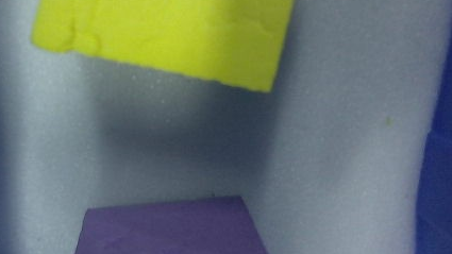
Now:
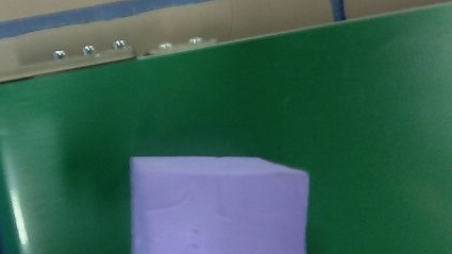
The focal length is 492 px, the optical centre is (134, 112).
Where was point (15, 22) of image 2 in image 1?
out of view
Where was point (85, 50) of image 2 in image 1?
out of view
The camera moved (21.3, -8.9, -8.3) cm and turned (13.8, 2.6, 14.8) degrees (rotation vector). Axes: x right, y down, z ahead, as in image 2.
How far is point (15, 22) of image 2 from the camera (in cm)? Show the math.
Match in image 1: out of view, so can't triangulate
Depth ≈ 29.6 cm
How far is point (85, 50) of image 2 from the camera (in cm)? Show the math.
Match in image 1: out of view, so can't triangulate
Depth ≈ 29.7 cm
